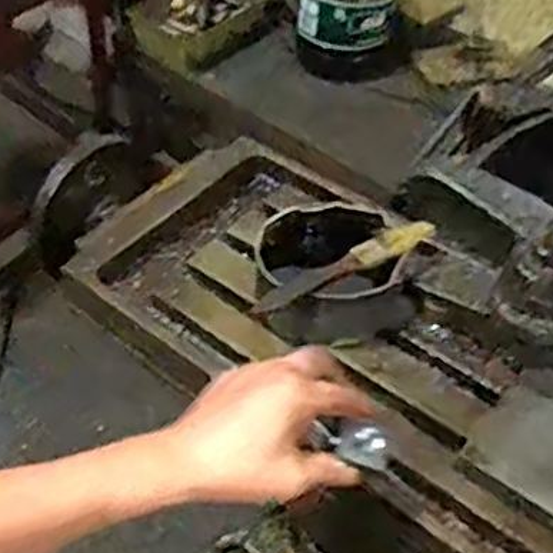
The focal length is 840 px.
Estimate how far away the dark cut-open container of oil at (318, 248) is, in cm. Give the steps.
Opposite edges: (256, 246), (423, 246)
Physical size across the line of sight: about 13.0 cm
Size in the image = 423 - 256 = 167 px
Distance from the camera = focal length * physical size / size in the image = 840 * 13.0 / 167 = 65.4 cm
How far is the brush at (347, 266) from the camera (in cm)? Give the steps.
Opposite edges: (256, 303), (434, 227)
Physical size across the line of sight: about 14.0 cm
Size in the image = sqrt((434 - 256)^2 + (303 - 227)^2) = 194 px
Distance from the camera = focal length * physical size / size in the image = 840 * 14.0 / 194 = 60.6 cm
